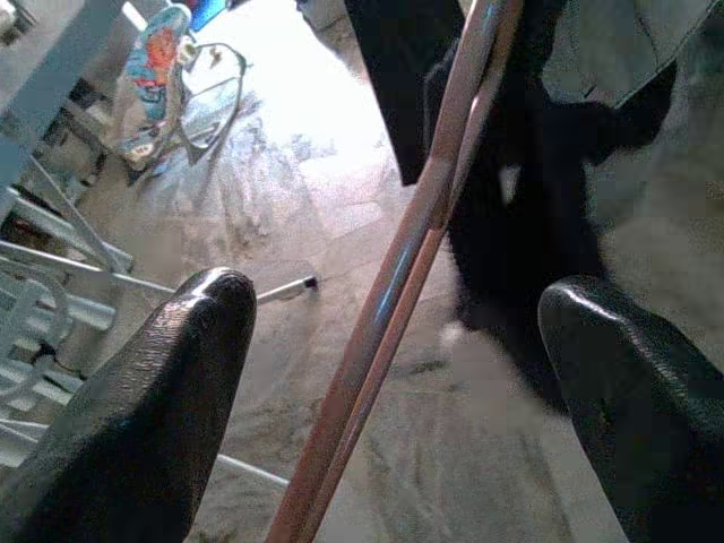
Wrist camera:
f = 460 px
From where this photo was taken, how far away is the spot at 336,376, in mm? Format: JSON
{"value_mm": 88}
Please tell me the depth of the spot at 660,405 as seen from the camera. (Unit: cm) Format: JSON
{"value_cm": 6.4}
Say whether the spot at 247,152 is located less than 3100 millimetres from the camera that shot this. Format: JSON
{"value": true}
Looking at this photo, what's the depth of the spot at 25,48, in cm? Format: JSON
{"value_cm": 54.8}
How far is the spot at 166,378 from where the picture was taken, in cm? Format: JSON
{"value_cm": 6.3}
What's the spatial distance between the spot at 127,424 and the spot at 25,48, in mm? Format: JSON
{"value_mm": 679}
